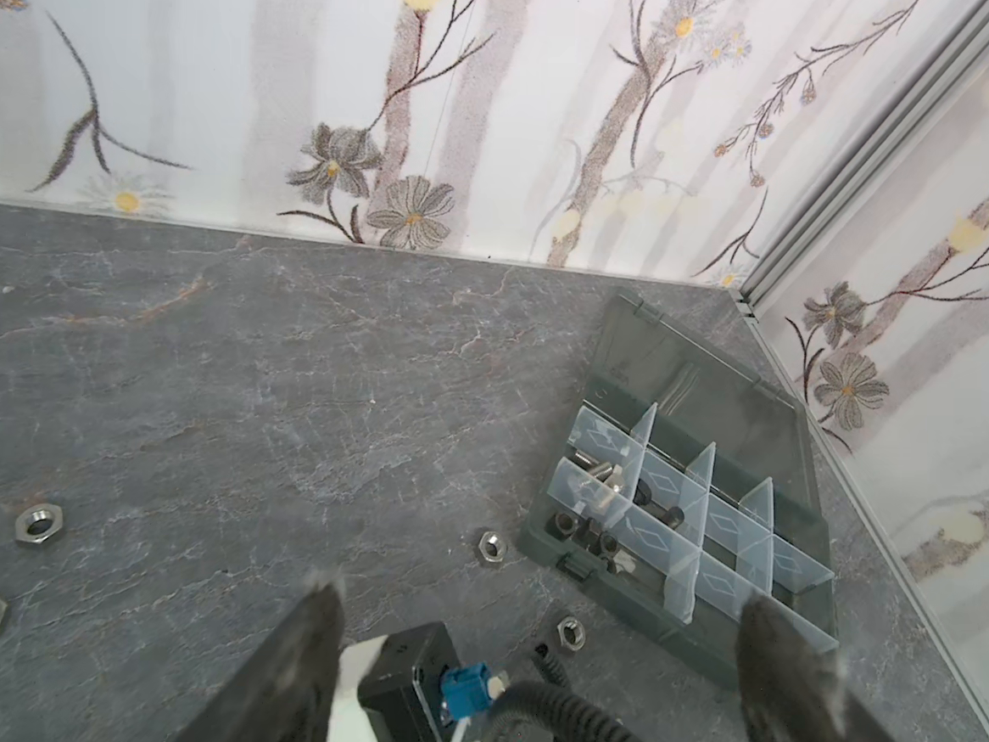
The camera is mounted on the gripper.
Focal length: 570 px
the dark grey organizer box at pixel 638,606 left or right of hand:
Right.
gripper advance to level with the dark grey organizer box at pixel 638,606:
9.7 in.
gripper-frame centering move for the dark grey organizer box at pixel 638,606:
3.3 in right; 13.1 in down.
